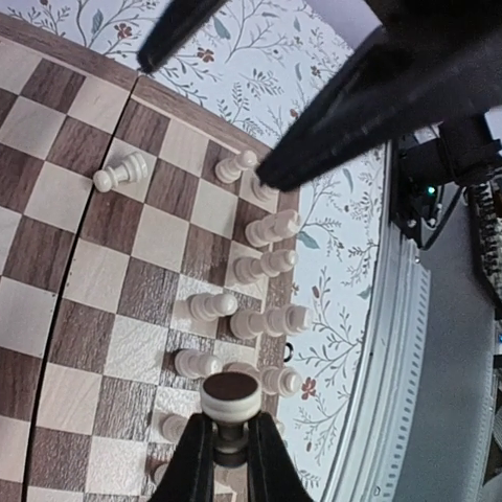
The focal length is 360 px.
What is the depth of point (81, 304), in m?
0.157
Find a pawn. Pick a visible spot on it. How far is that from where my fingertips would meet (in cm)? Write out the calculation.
Where the fingertips would meet: at (229, 426), depth ≈ 9.4 cm
Pawn: at (132, 169), depth ≈ 17.4 cm
Ahead = object depth − fingertip depth = 17.4 − 9.4 = 8.0 cm
Right of the fingertips ≈ -4.9 cm
Down from the fingertips ≈ -9.0 cm
Total distance = √(ahead² + right² + down²) = √(8.0² + (-4.9)² + (-9.0)²) = 13.0 cm
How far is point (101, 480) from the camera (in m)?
0.140
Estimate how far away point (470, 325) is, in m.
0.509
